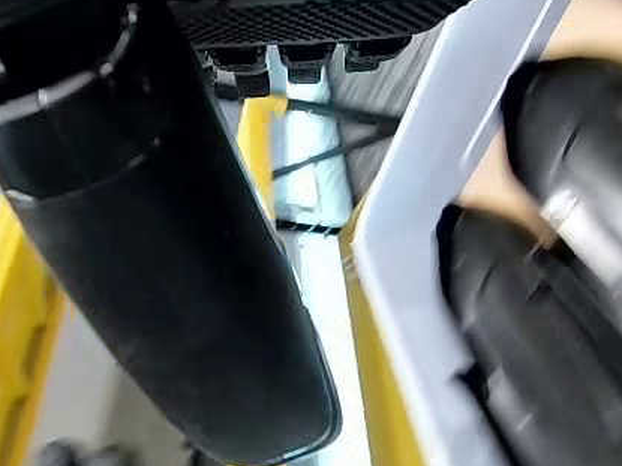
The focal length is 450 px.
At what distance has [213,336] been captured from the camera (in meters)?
0.069

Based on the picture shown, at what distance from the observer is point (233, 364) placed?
0.244 feet

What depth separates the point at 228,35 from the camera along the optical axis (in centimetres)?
7.9

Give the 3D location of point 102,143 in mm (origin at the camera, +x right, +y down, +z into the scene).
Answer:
(-25, -11, 51)

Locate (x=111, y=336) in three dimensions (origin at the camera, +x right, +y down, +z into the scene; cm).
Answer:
(-3.0, 1.6, 6.6)

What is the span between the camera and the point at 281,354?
78 millimetres

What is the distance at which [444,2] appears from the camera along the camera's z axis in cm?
6.9

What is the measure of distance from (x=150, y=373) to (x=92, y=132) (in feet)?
0.132

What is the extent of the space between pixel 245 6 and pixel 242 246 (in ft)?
0.123

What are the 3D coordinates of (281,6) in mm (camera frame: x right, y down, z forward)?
(-5, -36, 70)

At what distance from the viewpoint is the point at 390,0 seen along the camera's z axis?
0.068 m

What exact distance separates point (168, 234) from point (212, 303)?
0.044ft

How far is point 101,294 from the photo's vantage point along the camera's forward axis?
6.1cm

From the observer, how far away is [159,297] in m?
0.062

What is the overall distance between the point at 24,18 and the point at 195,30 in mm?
32

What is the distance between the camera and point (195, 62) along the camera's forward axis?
5.9 centimetres
